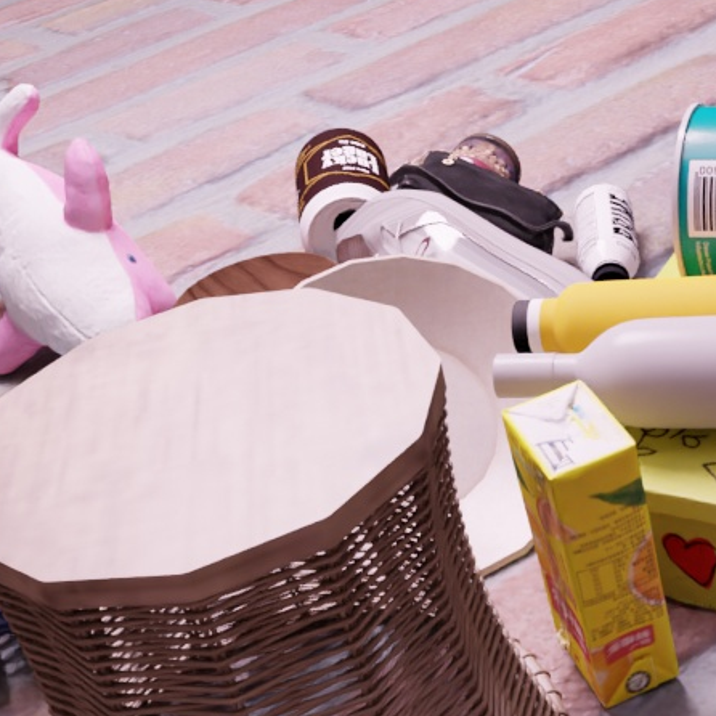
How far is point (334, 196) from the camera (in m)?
1.054
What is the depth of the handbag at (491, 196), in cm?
98.3
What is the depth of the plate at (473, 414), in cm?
78.5
